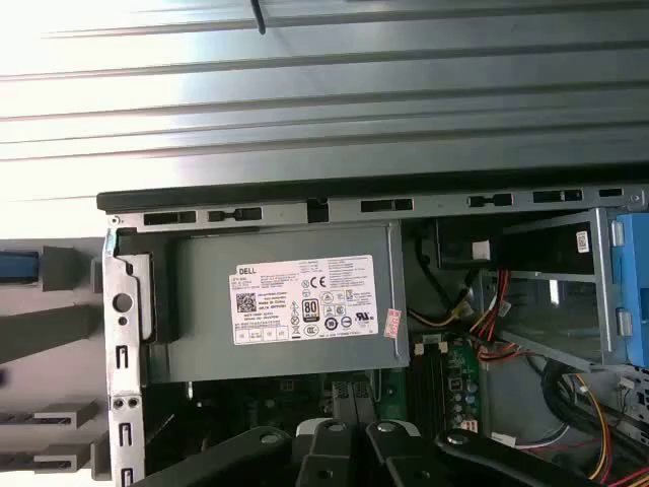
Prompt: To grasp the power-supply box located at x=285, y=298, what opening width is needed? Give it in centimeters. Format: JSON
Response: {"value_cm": 7.8}

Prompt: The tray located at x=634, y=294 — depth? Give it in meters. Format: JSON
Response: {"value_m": 0.209}

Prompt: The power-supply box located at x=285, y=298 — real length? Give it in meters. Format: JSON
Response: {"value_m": 0.121}

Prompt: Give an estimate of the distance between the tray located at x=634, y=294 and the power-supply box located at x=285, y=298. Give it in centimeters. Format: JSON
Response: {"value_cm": 18.4}

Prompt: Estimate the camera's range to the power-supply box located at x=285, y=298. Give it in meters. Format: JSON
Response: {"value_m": 0.215}

